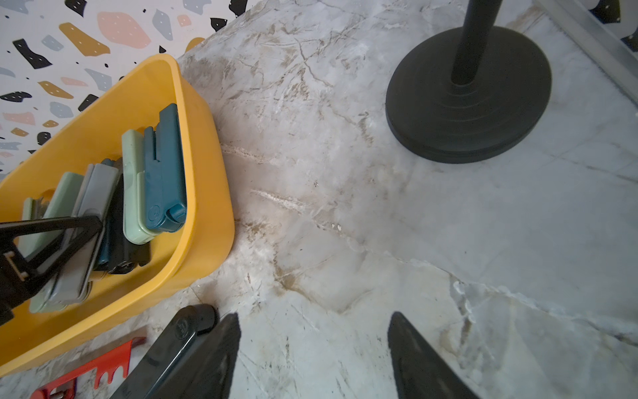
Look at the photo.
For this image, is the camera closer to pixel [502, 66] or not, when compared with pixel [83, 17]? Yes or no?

Yes.

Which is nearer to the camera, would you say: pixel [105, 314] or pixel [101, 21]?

I'd say pixel [105, 314].

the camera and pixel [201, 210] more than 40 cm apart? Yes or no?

No.

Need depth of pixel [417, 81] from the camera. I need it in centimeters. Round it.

About 19 cm.

